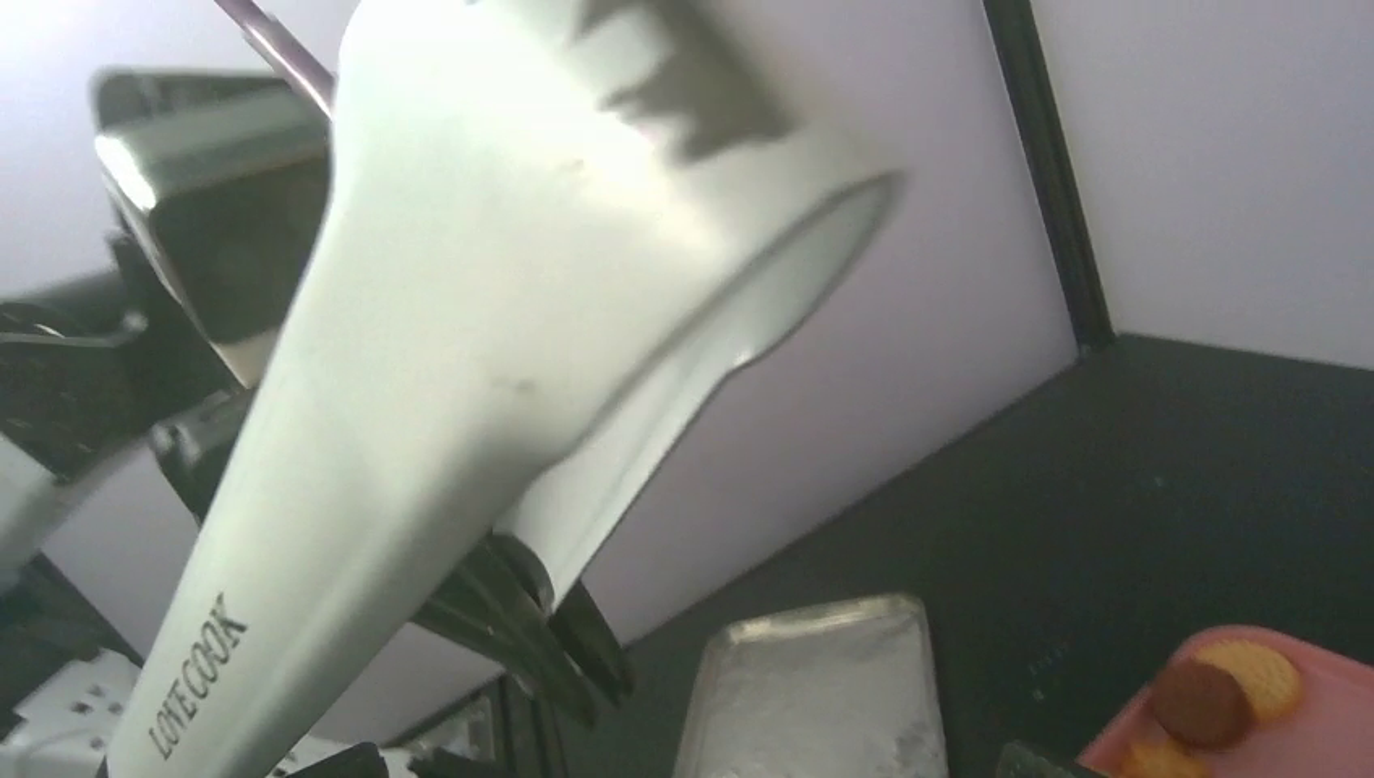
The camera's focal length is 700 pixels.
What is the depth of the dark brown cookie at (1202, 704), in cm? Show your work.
Real size: about 4.4 cm
Edge pixels: (1171, 736), (1231, 676)
Size in the image = sqrt((1231 - 1171)^2 + (736 - 676)^2) = 85 px
Distance from the camera = focal length * real size / size in the image = 700 * 4.4 / 85 = 36.2 cm
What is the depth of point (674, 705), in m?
0.571
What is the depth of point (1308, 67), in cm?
50.7
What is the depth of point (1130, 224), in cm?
71.0
